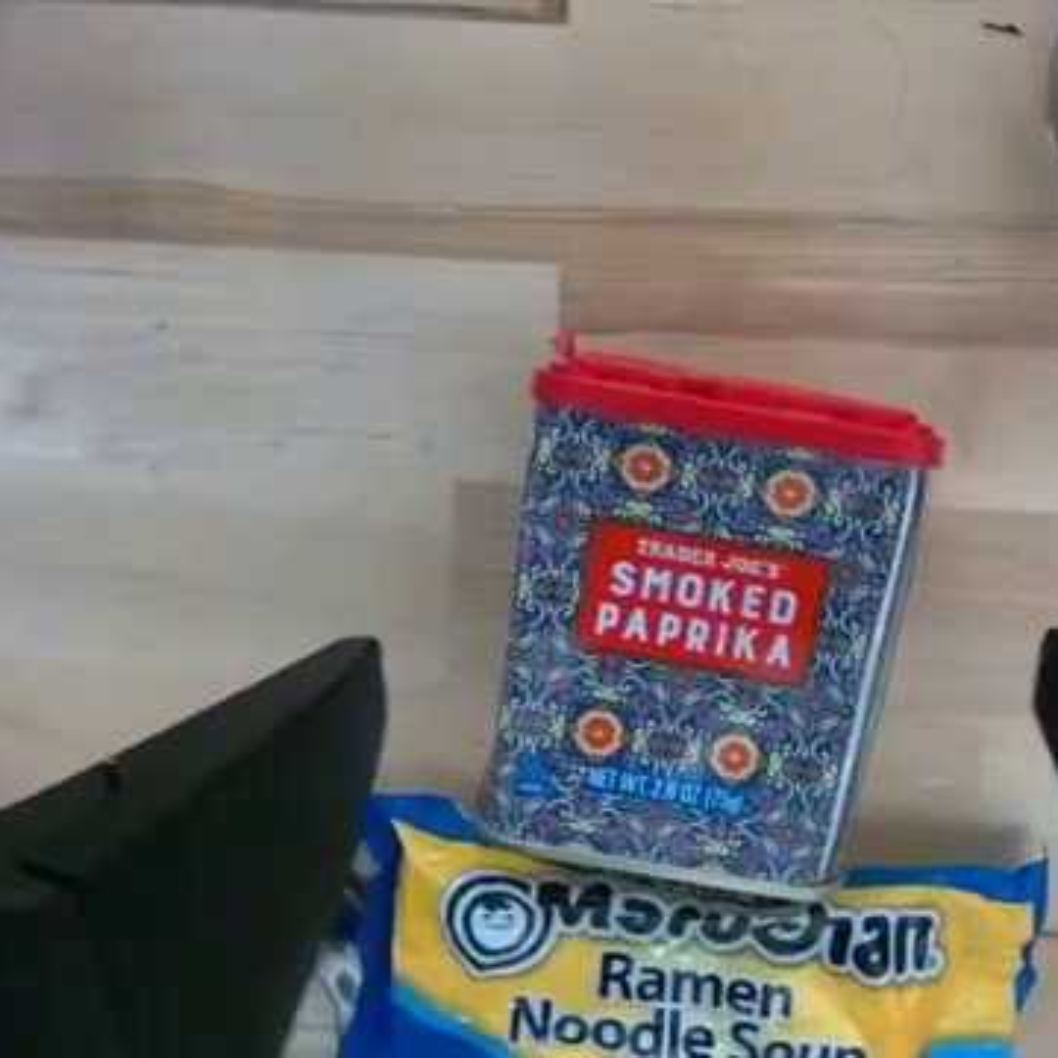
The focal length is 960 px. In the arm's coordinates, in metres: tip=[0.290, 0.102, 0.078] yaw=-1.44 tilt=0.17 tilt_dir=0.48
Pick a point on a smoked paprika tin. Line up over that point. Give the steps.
Smoked paprika tin: at (724, 495)
Spot straight below the gripper: (729, 600)
Error right in the picture ≈ -0.001 m
Error up in the picture ≈ 0.016 m
Picture right, in the arm's axes = (cos(yaw), sin(yaw)) = (cos(-1.44), sin(-1.44)) = (0.130, -0.991)
Picture up, in the arm's axes = (-sin(yaw), cos(yaw)) = (0.991, 0.130)
Move = error right × picture right + error up × picture up = -0.001 × (0.130, -0.991) + 0.016 × (0.991, 0.130) = (0.016, 0.003) m
Goal = tip + move = (0.290, 0.102) + (0.016, 0.003) = (0.306, 0.105) m
Distance to move = √(0.016² + 0.003²) = 0.016 m
Lined up already (within 0.02 m)? 0.016 < 0.02, so yes
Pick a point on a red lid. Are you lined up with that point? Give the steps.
Red lid: at (621, 386)
Spot straight below the gripper: (729, 600)
Error right in the picture ≈ -0.017 m
Error up in the picture ≈ 0.031 m
Picture right, in the arm's axes = (cos(yaw), sin(yaw)) = (cos(-1.44), sin(-1.44)) = (0.130, -0.991)
Picture up, in the arm's axes = (-sin(yaw), cos(yaw)) = (0.991, 0.130)
Move = error right × picture right + error up × picture up = -0.017 × (0.130, -0.991) + 0.031 × (0.991, 0.130) = (0.029, 0.021) m
Goal = tip + move = (0.290, 0.102) + (0.029, 0.021) = (0.319, 0.123) m
Distance to move = √(0.029² + 0.021²) = 0.036 m
Lined up (within 0.02 m)? 0.036 ≥ 0.02, so no
